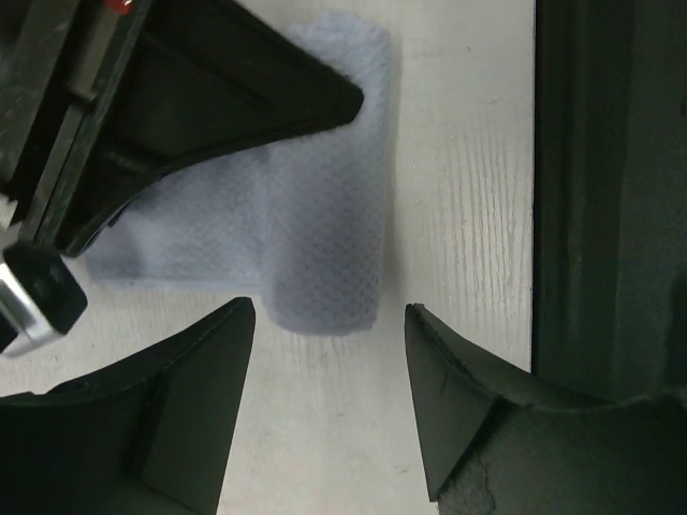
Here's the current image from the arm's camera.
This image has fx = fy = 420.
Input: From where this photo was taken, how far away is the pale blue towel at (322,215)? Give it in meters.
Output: ~0.194 meters
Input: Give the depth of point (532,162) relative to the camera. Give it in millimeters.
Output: ~194 millimeters
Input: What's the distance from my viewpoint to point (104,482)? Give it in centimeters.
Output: ~6.4 centimeters
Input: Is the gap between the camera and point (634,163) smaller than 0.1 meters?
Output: Nope
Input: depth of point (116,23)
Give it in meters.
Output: ~0.124 meters
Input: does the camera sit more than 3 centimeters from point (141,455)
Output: Yep
